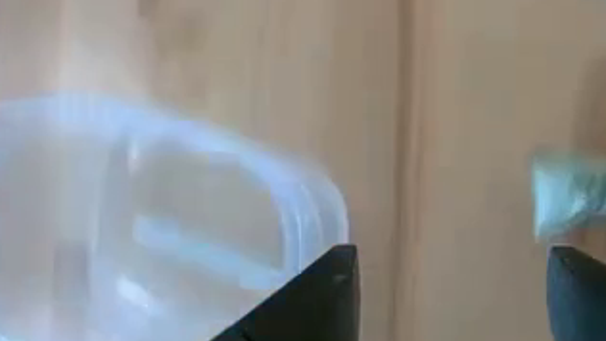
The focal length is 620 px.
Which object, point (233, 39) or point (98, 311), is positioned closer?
point (233, 39)

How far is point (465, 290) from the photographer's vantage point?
189 mm

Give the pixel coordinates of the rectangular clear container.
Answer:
(146,265)

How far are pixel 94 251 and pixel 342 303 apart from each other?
0.210 meters

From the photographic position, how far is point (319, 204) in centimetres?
21.6

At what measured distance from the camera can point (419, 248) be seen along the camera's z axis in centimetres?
19.7

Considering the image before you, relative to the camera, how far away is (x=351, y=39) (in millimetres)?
209

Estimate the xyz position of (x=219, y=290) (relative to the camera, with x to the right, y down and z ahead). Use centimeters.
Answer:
(-3.0, 4.5, 23.9)

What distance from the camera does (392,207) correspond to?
0.662 feet

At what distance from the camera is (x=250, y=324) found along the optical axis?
77 mm

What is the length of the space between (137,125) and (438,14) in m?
0.131

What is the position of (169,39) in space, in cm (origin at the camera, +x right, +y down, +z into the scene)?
(-5.0, -5.1, 25.1)

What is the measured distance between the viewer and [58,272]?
0.285 metres

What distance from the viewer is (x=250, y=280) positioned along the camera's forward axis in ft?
0.760

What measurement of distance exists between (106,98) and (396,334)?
6.04 inches

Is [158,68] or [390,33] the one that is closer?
[390,33]

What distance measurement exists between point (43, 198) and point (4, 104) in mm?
49
